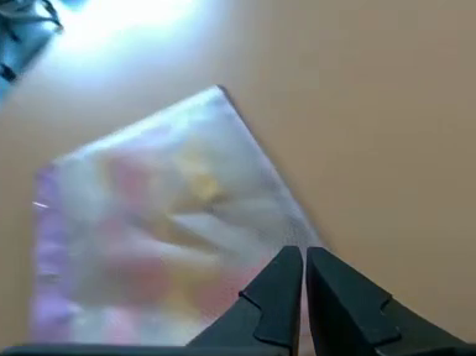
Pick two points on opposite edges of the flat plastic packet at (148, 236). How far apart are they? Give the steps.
Physical size ≈ 26.4 cm
Edge pixels: (31, 297), (276, 171)
Apparent size = √((276 - 31)² + (297 - 171)²) = 276 px
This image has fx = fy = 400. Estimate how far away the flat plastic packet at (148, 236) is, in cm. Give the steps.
Depth = focal length × physical size / apparent size = 400 × 26.4 / 276 = 38.3 cm
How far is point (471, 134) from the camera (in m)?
0.36
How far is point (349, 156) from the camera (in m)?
0.38
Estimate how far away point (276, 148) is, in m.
0.41
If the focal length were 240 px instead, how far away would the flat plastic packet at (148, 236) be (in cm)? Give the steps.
Depth = focal length × physical size / apparent size = 240 × 26.4 / 276 = 23.0 cm
